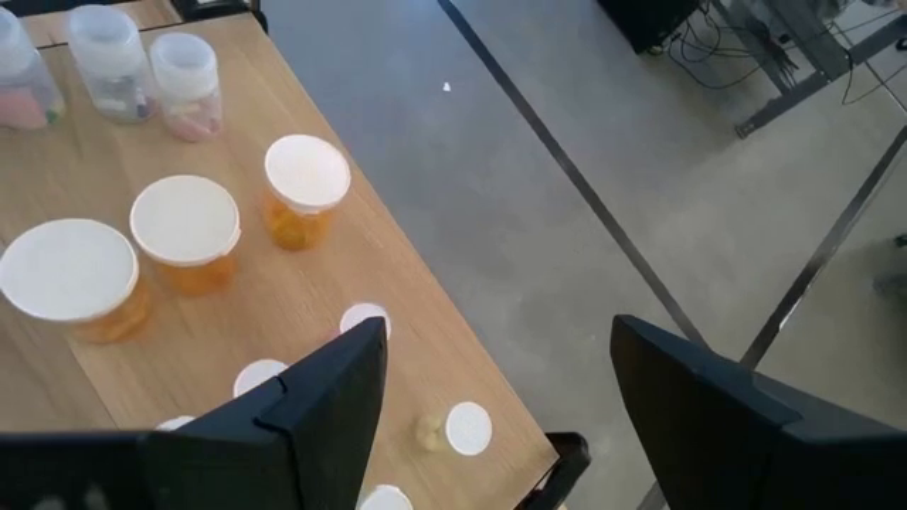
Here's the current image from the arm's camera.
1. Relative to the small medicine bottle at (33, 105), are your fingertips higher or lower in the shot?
lower
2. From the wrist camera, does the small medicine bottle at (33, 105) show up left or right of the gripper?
left
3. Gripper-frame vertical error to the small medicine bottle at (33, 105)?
0.047 m up
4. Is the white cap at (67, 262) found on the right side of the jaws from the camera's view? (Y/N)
N
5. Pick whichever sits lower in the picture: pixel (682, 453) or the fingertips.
pixel (682, 453)
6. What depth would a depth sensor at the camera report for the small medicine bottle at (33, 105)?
0.243 m
